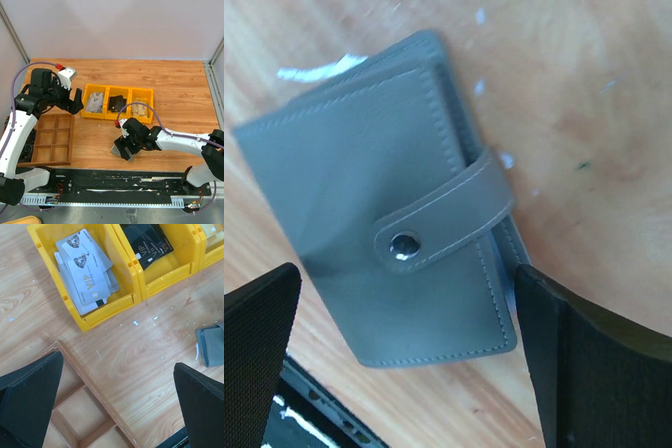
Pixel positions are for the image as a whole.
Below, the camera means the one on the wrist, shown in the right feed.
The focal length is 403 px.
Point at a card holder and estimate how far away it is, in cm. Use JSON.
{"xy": [339, 186], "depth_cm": 13.0}
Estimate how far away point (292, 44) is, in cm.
13.8
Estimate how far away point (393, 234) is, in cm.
12.8
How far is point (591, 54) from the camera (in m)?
0.123
